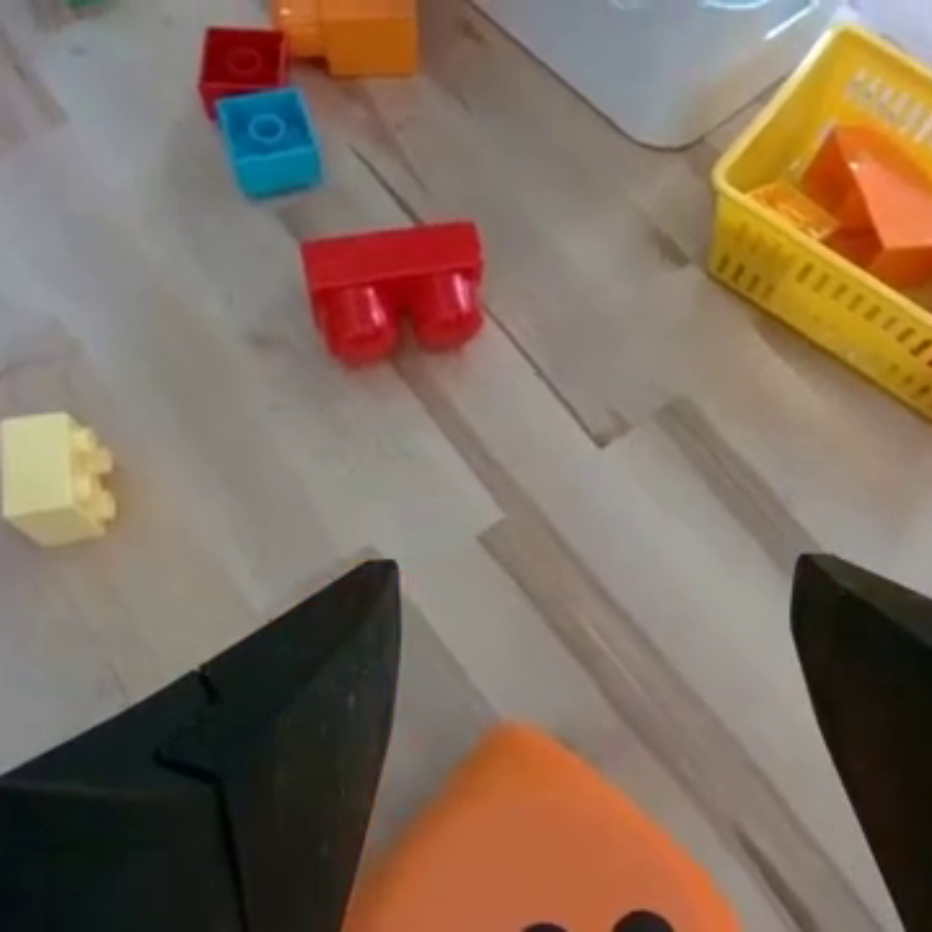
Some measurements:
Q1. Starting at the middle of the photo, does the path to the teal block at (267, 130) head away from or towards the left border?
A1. Towards.

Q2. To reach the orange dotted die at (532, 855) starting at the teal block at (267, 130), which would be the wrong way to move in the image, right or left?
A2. Left.

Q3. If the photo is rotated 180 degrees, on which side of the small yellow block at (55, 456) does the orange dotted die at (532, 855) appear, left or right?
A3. Left.

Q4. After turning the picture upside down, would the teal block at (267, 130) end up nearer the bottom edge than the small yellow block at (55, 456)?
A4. Yes.

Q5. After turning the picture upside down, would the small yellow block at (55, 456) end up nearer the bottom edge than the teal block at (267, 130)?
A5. No.

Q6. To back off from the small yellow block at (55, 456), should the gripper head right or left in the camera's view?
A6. Right.

